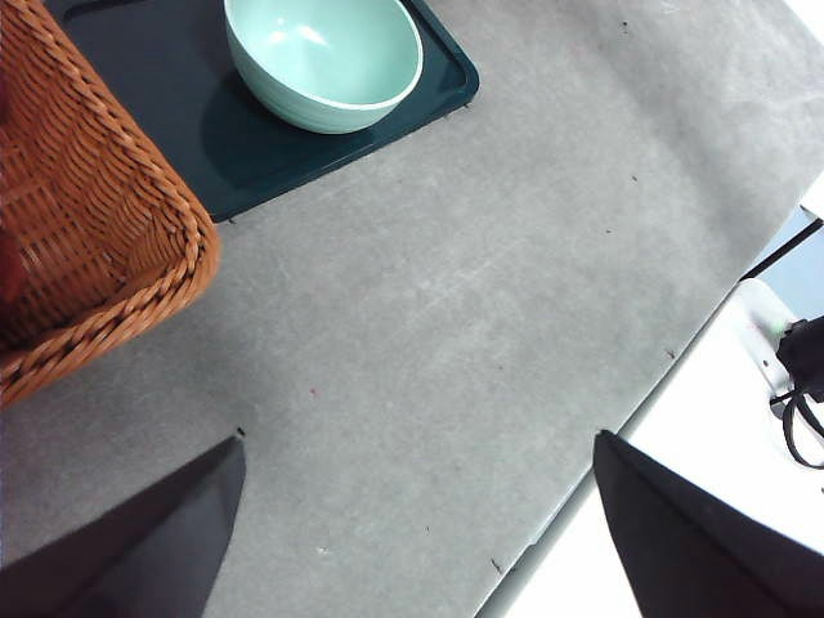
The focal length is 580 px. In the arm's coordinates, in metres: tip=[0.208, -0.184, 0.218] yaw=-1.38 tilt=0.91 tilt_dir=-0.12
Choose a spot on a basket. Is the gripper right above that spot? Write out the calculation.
Basket: pixel (121, 245)
Spot straight below the gripper: (280, 550)
Gap right in the picture ~ -0.096 m
Gap up in the picture ~ 0.135 m
Picture right, in the arm's axes = (cos(yaw), sin(yaw)) = (cos(-1.38), sin(-1.38)) = (0.190, -0.982)
Picture up, in the arm's axes = (-sin(yaw), cos(yaw)) = (0.982, 0.190)
Move = gap right * picture right + gap up * picture up = -0.096 * (0.190, -0.982) + 0.135 * (0.982, 0.190) = (0.114, 0.120) m
Target = tip + move = (0.208, -0.184) + (0.114, 0.120) = (0.322, -0.064) m
Distance to move = sqrt(0.114**2 + 0.120**2) = 0.166 m
Lined up (within 0.02 m)? 0.166 >= 0.02, so no
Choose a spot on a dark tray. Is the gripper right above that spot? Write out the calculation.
Dark tray: pixel (159, 52)
Spot straight below the gripper: (280, 550)
Gap right in the picture ~ -0.106 m
Gap up in the picture ~ 0.278 m
Picture right, in the arm's axes = (cos(yaw), sin(yaw)) = (cos(-1.38), sin(-1.38)) = (0.190, -0.982)
Picture up, in the arm's axes = (-sin(yaw), cos(yaw)) = (0.982, 0.190)
Move = gap right * picture right + gap up * picture up = -0.106 * (0.190, -0.982) + 0.278 * (0.982, 0.190) = (0.253, 0.157) m
Target = tip + move = (0.208, -0.184) + (0.253, 0.157) = (0.461, -0.027) m
Distance to move = sqrt(0.253**2 + 0.157**2) = 0.298 m
Lined up (within 0.02 m)? 0.298 >= 0.02, so no
